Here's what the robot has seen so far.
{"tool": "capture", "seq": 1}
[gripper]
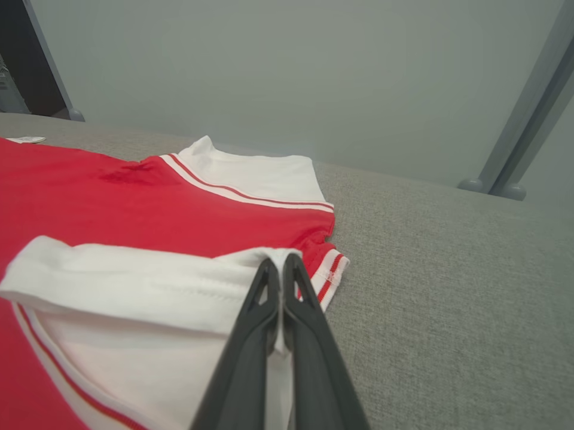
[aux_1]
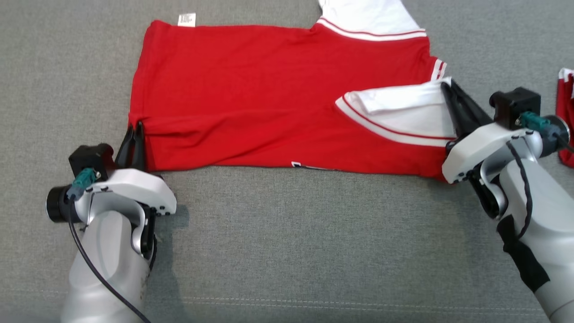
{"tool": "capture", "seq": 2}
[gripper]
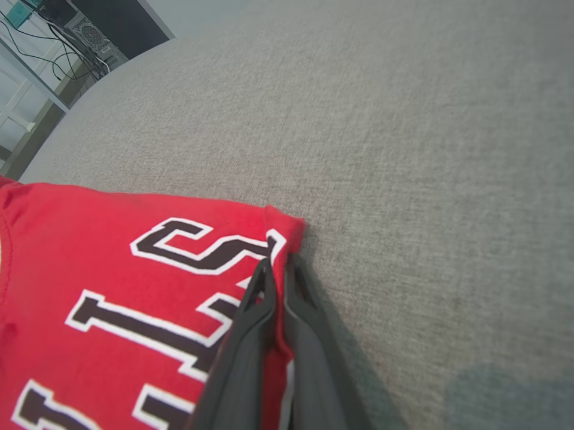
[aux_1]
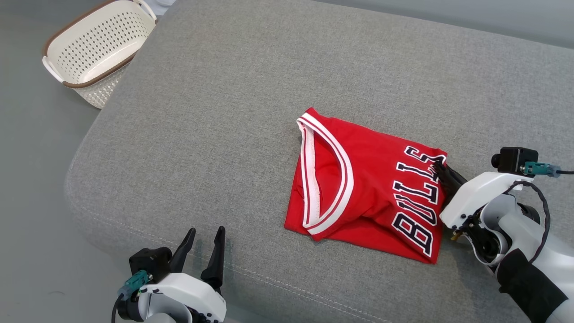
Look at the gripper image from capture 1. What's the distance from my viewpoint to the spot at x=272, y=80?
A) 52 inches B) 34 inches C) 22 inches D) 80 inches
C) 22 inches

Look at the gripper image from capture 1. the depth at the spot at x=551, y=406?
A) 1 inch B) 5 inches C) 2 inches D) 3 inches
B) 5 inches

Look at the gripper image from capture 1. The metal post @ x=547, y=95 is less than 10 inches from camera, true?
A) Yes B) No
B) No

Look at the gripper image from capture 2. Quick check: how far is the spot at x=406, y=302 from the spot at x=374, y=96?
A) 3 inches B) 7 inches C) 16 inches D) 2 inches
A) 3 inches

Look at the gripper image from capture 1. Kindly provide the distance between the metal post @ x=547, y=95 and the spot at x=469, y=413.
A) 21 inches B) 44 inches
A) 21 inches

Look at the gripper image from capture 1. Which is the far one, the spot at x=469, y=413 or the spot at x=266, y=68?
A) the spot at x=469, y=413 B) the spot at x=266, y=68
B) the spot at x=266, y=68

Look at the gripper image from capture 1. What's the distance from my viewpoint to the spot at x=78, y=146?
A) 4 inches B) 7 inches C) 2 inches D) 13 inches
D) 13 inches

